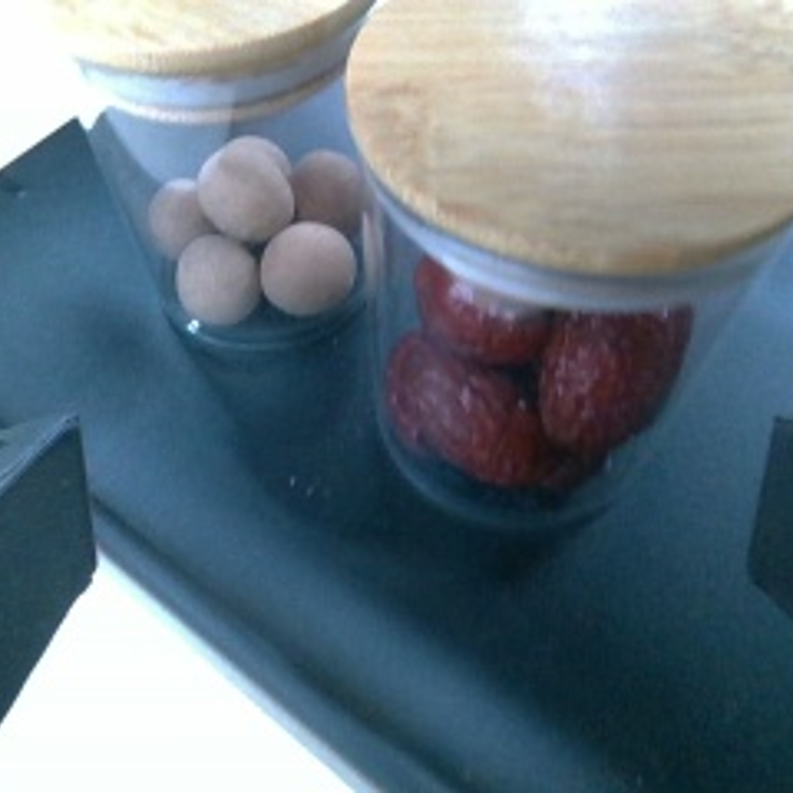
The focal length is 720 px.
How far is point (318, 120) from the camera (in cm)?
12.8
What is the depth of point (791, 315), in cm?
18.1
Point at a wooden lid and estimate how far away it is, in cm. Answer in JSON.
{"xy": [606, 137], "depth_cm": 9.1}
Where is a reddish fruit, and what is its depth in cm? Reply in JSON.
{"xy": [612, 358], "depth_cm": 11.7}
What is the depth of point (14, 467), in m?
0.076
